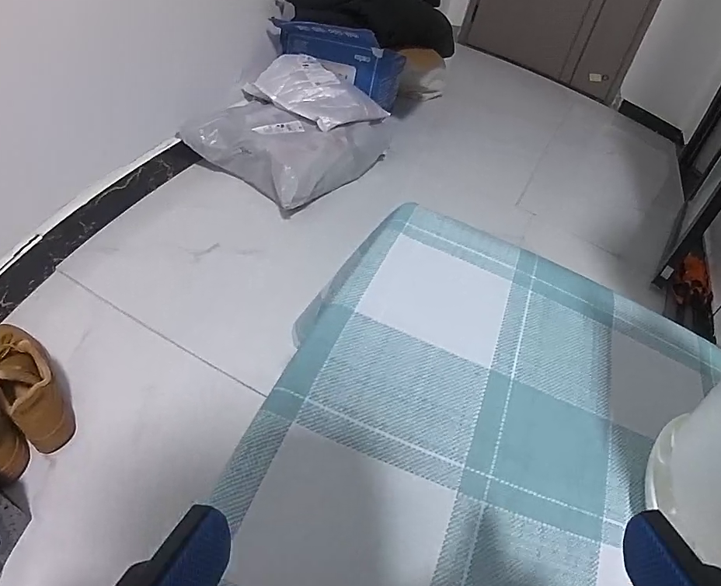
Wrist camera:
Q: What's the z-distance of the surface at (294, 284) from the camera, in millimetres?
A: Approximately 861 mm
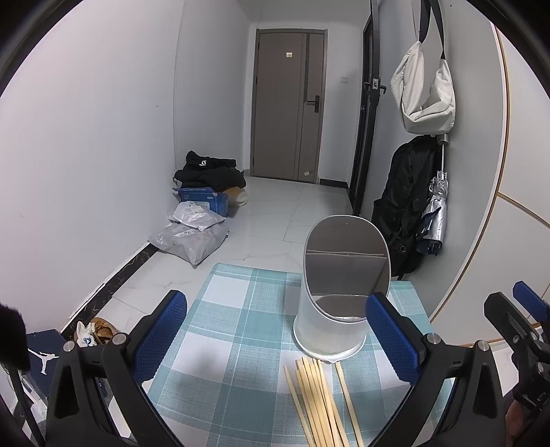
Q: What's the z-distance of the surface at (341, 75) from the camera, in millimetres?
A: Approximately 1825 mm
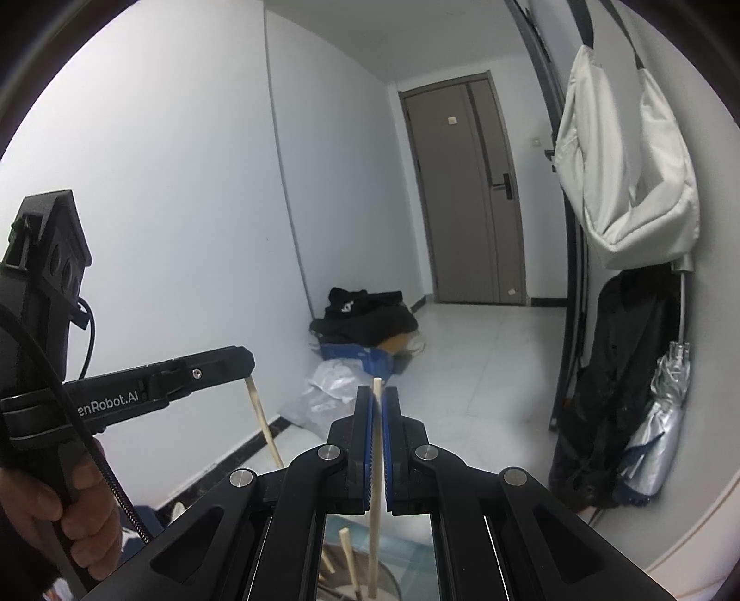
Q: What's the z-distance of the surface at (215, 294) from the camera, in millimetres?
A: Approximately 971 mm
